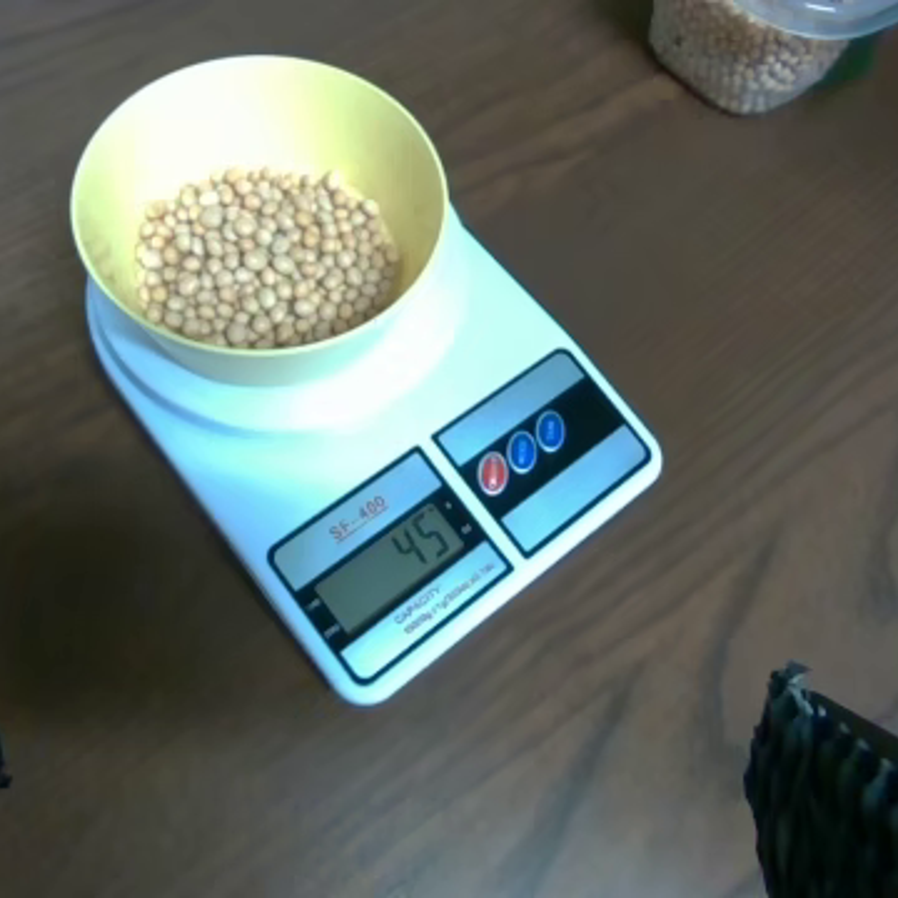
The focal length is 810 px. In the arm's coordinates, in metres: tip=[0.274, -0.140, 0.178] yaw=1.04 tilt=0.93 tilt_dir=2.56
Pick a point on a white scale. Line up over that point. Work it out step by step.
White scale: pixel (537, 350)
Going straight down, the gripper lands at: (335, 813)
Error right in the picture: about 0.072 m
Error up in the picture: about 0.163 m
Picture right, in the arm's axes = (cos(yaw), sin(yaw)) = (cos(1.04), sin(1.04)) = (0.506, 0.862)
Picture up, in the arm's axes = (-sin(yaw), cos(yaw)) = (-0.862, 0.506)
Move = error right * picture right + error up * picture up = 0.072 * (0.506, 0.862) + 0.163 * (-0.862, 0.506) = (-0.104, 0.145) m
New position = tip + move = (0.274, -0.140) + (-0.104, 0.145) = (0.170, 0.005) m
Distance to move = sqrt((-0.104)^2 + 0.145^2) = 0.178 m
Lined up to begin with (within 0.02 m)? 0.178 >= 0.02, so no
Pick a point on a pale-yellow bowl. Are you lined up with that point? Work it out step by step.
Pale-yellow bowl: pixel (260, 223)
Going straight down, the gripper lands at: (335, 813)
Error right in the picture: about -0.035 m
Error up in the picture: about 0.192 m
Picture right, in the arm's axes = (cos(yaw), sin(yaw)) = (cos(1.04), sin(1.04)) = (0.506, 0.862)
Picture up, in the arm's axes = (-sin(yaw), cos(yaw)) = (-0.862, 0.506)
Move = error right * picture right + error up * picture up = -0.035 * (0.506, 0.862) + 0.192 * (-0.862, 0.506) = (-0.183, 0.067) m
New position = tip + move = (0.274, -0.140) + (-0.183, 0.067) = (0.091, -0.073) m
Distance to move = sqrt((-0.183)^2 + 0.067^2) = 0.195 m
Lined up (within 0.02 m)? 0.195 >= 0.02, so no
